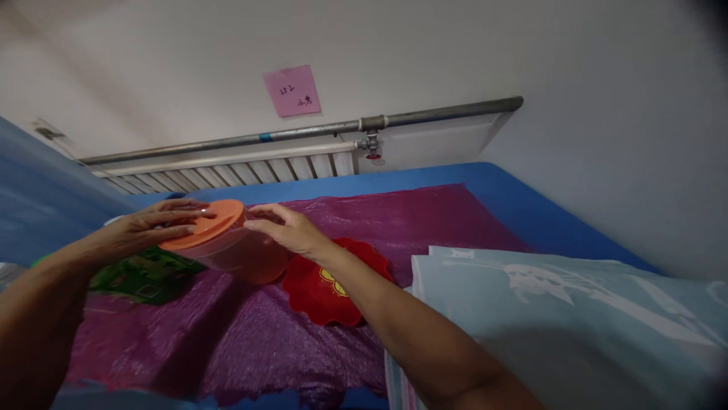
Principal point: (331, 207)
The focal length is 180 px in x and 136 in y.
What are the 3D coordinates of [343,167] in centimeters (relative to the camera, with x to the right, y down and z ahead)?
(4.6, -20.5, 69.5)

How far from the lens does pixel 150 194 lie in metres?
0.999

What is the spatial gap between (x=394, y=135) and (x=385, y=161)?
125 mm

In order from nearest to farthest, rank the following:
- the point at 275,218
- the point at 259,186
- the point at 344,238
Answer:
1. the point at 275,218
2. the point at 344,238
3. the point at 259,186

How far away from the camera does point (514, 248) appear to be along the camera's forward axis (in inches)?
13.01

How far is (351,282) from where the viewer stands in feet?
0.702

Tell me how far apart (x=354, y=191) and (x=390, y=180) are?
14.2cm

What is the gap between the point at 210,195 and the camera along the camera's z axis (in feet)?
2.668

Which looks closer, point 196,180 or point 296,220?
point 296,220

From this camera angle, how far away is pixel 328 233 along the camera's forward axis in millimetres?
450

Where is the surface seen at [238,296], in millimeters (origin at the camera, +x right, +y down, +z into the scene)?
(-186, 237, 359)

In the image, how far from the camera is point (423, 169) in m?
0.678

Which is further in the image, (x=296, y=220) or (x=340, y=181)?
(x=340, y=181)

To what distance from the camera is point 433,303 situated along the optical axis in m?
0.254

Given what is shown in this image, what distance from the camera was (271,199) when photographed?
2.136ft

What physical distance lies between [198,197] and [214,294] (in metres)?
0.651

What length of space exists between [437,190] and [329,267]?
0.453 metres

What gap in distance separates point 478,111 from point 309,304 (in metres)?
0.725

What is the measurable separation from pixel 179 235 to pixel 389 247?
0.365 metres

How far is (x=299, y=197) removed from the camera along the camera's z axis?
2.055 ft

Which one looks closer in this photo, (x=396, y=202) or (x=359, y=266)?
(x=359, y=266)

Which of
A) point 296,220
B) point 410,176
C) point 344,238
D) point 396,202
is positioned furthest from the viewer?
point 410,176

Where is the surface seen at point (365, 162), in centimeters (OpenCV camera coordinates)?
(14.1, -24.4, 73.7)
